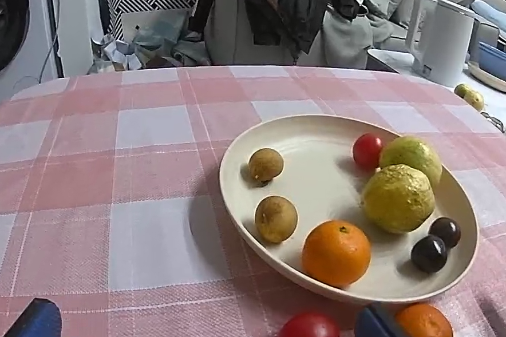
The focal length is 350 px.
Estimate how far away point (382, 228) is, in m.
0.258
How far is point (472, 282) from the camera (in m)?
0.227
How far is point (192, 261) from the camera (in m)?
0.252
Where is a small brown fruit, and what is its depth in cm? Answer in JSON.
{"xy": [275, 214], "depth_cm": 25.2}
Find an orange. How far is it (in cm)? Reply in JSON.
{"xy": [335, 250], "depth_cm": 21.1}
